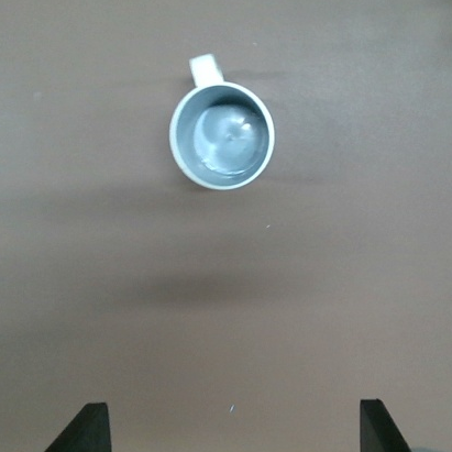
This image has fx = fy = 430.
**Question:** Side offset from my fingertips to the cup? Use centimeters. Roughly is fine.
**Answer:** 3 cm to the left

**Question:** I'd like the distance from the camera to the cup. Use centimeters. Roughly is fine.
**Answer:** approximately 43 cm

